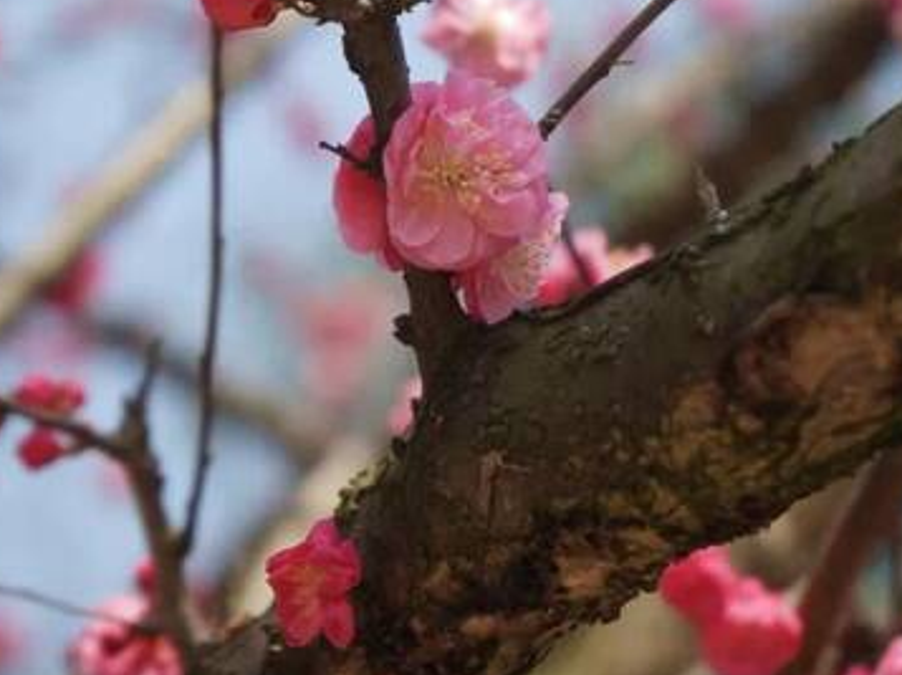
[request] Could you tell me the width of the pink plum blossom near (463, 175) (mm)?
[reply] 24
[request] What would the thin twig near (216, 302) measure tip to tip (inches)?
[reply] 3.2
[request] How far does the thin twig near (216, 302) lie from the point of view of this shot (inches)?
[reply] 16.8
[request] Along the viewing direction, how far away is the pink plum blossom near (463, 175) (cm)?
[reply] 34.0
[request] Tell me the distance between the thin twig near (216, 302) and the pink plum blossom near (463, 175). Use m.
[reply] 0.096
